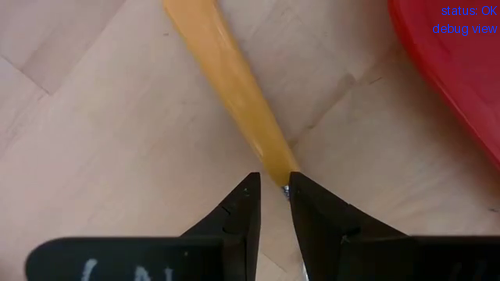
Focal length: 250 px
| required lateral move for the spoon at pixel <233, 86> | left |
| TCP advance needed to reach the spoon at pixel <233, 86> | 0.9 cm |
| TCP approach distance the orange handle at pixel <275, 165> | 0.6 cm |
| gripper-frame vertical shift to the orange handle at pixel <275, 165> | up by 0.7 cm |
